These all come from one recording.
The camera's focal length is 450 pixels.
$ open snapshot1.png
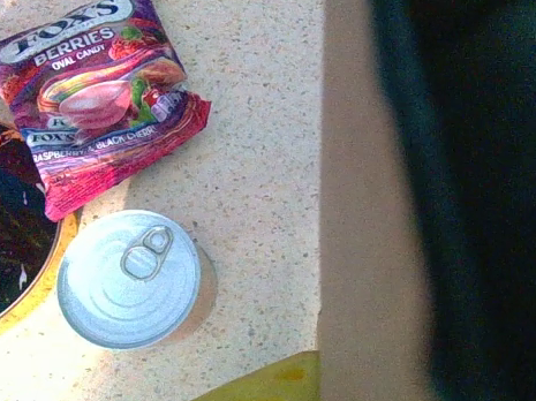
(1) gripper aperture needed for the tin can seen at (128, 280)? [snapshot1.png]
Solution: 7.5 cm
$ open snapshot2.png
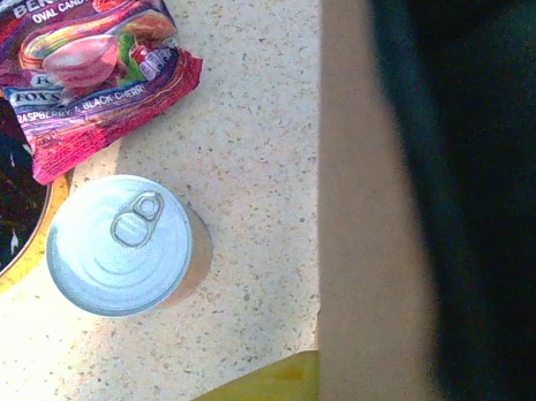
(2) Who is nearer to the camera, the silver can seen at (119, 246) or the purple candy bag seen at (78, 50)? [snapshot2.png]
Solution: the silver can
